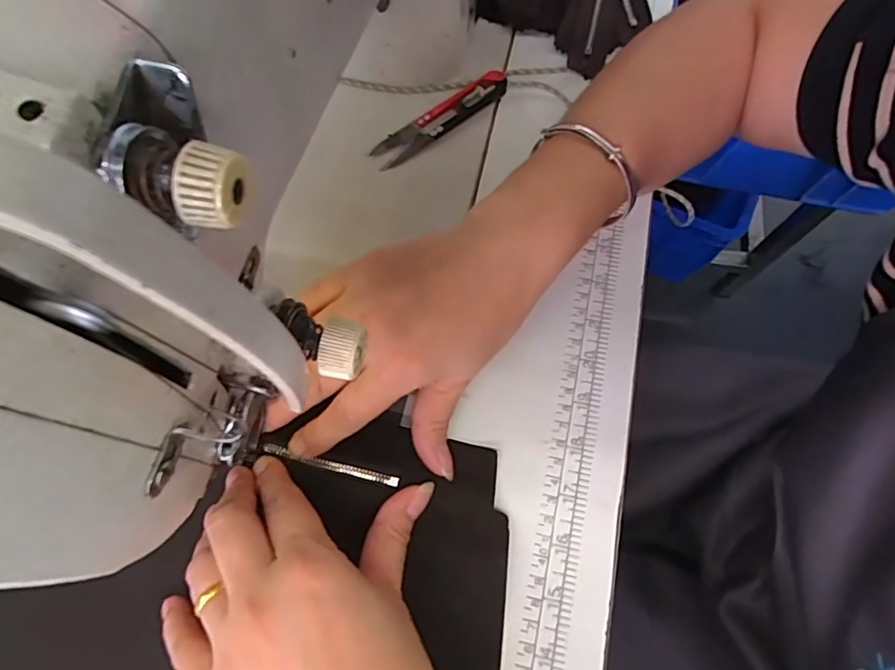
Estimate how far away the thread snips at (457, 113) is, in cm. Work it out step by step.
Opposite edges: (373, 156), (504, 71)
Real size ~ 10.4 cm
Apparent size = sqrt((504 - 373)**2 + (156 - 71)**2) = 156 px
Focal length ~ 530 px
Depth = focal length * real size / apparent size = 530 * 10.4 / 156 = 35.3 cm
